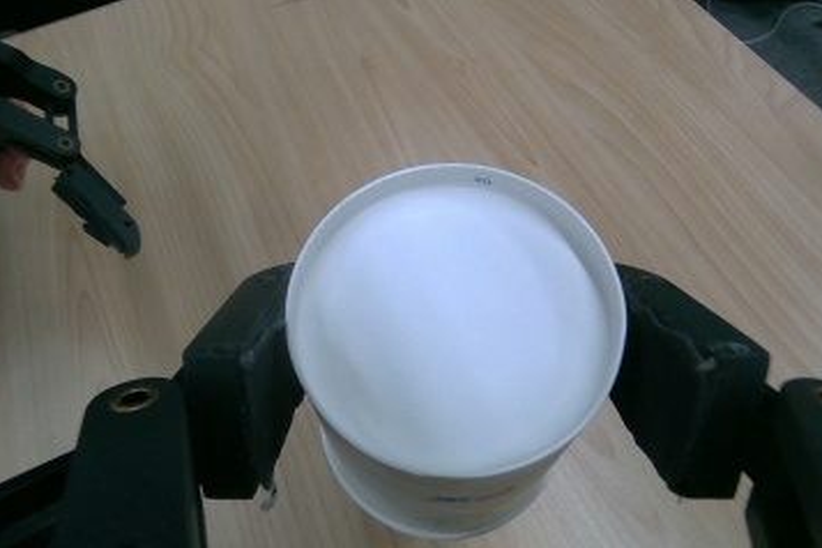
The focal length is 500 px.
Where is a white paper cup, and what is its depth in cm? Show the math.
Location: (459, 316)
Edges: (307, 245), (575, 433)
Span in the image = sqrt((575 - 307)^2 + (433 - 245)^2) = 327 px
True span ≈ 5.1 cm
Distance = focal length * true span / span in the image = 500 * 5.1 / 327 = 7.8 cm
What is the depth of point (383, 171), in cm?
32.1
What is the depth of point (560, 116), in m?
0.334
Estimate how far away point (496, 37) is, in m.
0.370
